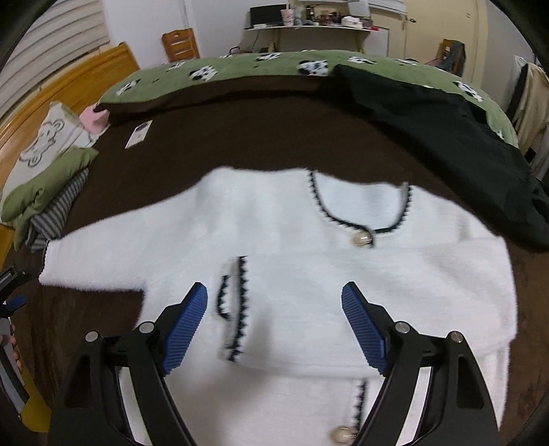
the depth at the surface at (196, 245)? Answer: Approximately 25.7 cm.
How far back from the lens is the surface at (106, 263)? Answer: About 25.8 cm from the camera.
What distance is the surface at (339, 134) from the camera at? Answer: Roughly 39.5 cm.
Which object has the greater depth, the surface at (221, 120) or the surface at (334, 403)? Answer: The surface at (221, 120) sits farther back.
Check if the surface at (328, 54) is closer to camera than the surface at (345, 169). Answer: No
Straight-line distance, the surface at (345, 169) to the surface at (328, 54)? Answer: approx 50.8 cm
